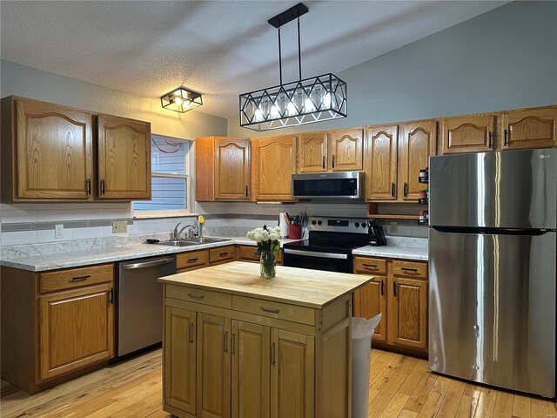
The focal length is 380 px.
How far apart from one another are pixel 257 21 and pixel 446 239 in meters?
2.27

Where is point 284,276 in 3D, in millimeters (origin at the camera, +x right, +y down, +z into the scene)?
(35, 419, 2365)

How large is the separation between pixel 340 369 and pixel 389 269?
1.54 m

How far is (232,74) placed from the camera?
3.96 meters

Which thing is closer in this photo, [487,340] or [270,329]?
[270,329]

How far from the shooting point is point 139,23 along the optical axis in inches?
111

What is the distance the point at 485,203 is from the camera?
277cm

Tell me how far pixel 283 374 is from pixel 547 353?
6.60ft

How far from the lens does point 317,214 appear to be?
445cm

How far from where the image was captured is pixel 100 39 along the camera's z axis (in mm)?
2924

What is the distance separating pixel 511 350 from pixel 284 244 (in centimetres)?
216

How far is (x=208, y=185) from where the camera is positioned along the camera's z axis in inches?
178

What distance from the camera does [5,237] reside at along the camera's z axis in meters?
2.94

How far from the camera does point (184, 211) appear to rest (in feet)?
15.3

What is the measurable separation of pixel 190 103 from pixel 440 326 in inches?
132

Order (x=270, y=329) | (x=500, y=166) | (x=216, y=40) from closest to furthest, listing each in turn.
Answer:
1. (x=270, y=329)
2. (x=500, y=166)
3. (x=216, y=40)

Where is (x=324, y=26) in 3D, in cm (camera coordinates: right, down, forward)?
(39, -155, 324)

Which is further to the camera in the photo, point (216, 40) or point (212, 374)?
point (216, 40)

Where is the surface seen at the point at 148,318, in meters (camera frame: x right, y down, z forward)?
(-1.15, 0.96, 3.36)

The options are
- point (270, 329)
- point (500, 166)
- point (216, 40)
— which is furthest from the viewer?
point (216, 40)

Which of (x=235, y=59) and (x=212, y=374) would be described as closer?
(x=212, y=374)

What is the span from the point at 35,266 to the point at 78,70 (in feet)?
5.65

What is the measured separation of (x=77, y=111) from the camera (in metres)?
3.08
